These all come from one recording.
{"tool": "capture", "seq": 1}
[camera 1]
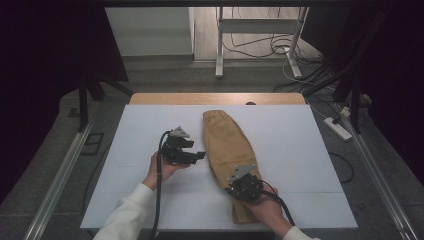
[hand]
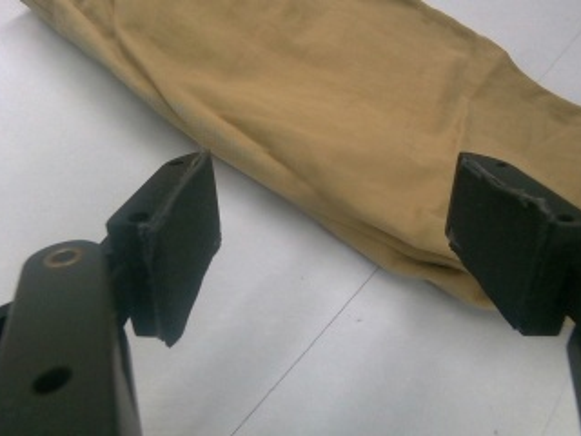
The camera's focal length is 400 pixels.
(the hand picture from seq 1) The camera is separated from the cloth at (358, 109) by 8.1 in.
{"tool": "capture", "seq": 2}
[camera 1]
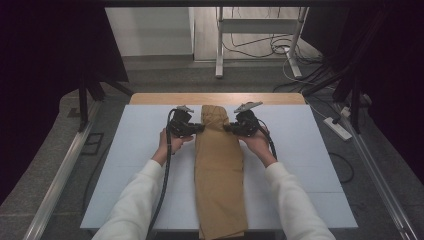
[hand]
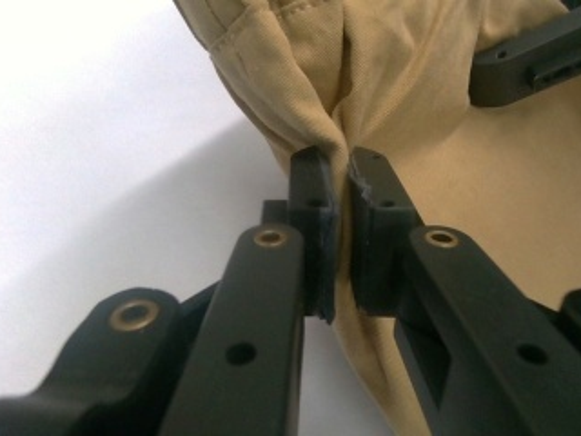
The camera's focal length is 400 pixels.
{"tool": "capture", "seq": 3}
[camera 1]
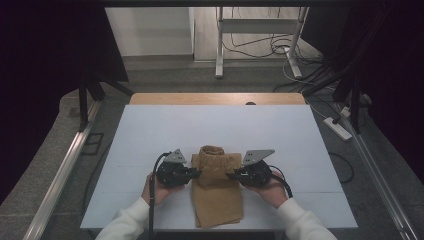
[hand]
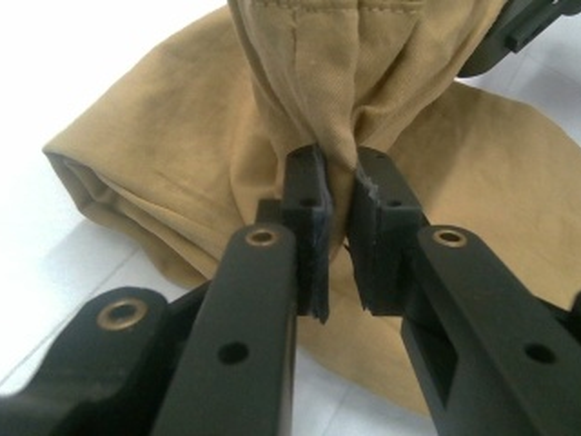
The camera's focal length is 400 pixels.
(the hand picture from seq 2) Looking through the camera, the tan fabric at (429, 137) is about 5.2 in away.
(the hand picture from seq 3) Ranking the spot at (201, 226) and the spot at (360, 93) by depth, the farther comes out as the spot at (201, 226).
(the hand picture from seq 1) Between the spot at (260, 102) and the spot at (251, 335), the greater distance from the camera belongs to the spot at (260, 102).
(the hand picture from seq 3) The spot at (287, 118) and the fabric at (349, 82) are 0.7 in apart.
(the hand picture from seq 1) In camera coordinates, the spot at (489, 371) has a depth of 6.4 in.
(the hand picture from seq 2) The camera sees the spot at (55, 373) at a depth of 2.0 in.
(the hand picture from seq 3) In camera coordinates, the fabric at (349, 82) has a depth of 3.5 in.
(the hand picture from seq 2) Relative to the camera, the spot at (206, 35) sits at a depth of 3.7 in.
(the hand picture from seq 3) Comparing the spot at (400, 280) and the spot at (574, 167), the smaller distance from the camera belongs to the spot at (400, 280).
